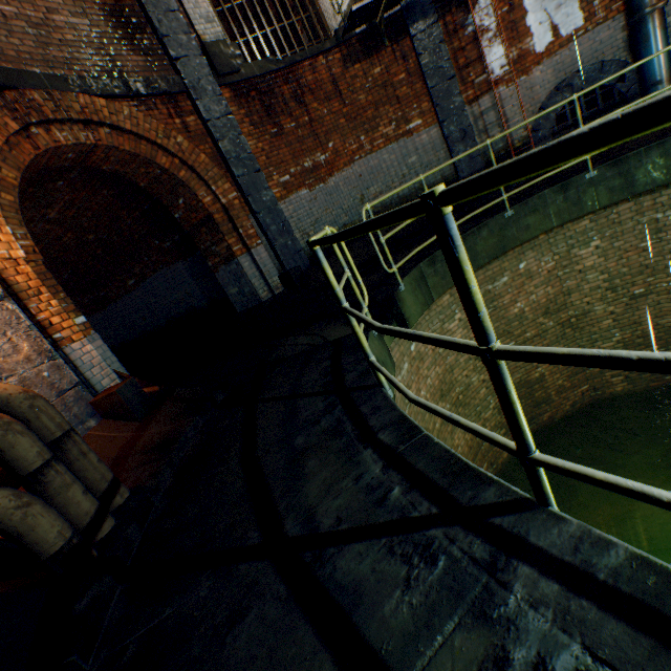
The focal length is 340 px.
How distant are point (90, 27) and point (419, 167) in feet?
23.7

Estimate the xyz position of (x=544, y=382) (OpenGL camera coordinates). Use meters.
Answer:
(4.71, -1.05, -7.55)

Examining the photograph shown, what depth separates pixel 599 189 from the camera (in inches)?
233

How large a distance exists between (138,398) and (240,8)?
15688 millimetres

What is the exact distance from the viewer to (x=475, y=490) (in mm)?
1472

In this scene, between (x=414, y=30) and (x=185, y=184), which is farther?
(x=414, y=30)

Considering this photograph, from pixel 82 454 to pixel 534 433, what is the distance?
28.3ft

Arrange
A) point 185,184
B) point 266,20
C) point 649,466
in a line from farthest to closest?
1. point 266,20
2. point 649,466
3. point 185,184

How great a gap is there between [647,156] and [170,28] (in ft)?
28.9

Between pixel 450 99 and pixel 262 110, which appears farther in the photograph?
pixel 450 99

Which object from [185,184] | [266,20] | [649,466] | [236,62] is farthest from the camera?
[266,20]

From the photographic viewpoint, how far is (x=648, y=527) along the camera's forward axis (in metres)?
9.05

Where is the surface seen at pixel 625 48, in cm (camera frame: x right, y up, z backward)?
(630, 623, -729)

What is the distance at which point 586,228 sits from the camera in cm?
643

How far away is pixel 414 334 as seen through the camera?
1.42 m

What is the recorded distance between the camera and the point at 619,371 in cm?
745

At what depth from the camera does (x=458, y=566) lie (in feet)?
4.04

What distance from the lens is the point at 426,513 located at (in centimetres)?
148

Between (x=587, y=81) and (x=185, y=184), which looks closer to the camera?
(x=185, y=184)

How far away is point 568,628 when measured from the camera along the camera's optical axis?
3.14 feet

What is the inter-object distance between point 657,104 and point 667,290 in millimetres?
8495

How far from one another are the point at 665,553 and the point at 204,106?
1581cm

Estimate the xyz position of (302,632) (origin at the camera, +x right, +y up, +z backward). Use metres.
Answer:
(-0.13, -1.14, -1.28)
